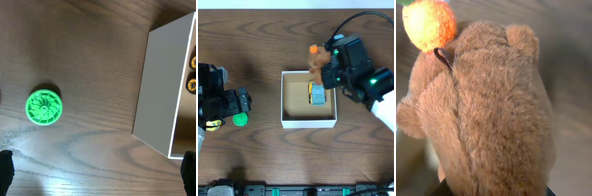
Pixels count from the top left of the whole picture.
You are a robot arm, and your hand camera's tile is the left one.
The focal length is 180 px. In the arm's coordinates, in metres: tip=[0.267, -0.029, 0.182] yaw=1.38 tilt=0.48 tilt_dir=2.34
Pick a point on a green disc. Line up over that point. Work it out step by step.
Green disc: at (44, 107)
Going straight down, the gripper lands at: (60, 113)
Gap right in the image ≈ -0.022 m
Gap up in the image ≈ 0.011 m
Image right, in the arm's axes = (cos(yaw), sin(yaw)) = (cos(1.38), sin(1.38)) = (0.190, 0.982)
Image up, in the arm's axes = (-sin(yaw), cos(yaw)) = (-0.982, 0.190)
Move = gap right × image right + gap up × image up = -0.022 × (0.190, 0.982) + 0.011 × (-0.982, 0.190) = (-0.015, -0.020) m
Goal = tip + move = (0.267, -0.029) + (-0.015, -0.020) = (0.252, -0.049) m
Distance to move = √((-0.015)² + (-0.020)²) = 0.025 m
Lined up to begin with (within 0.02 m)? 0.025 ≥ 0.02, so no
